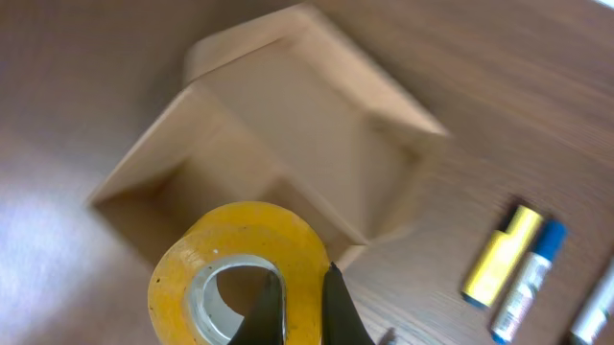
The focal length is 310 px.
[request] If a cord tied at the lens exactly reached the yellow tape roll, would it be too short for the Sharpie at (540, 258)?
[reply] Yes.
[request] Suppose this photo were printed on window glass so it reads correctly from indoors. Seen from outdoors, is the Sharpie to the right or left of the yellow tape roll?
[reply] Left.
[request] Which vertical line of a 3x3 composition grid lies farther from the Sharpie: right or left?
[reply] Left.
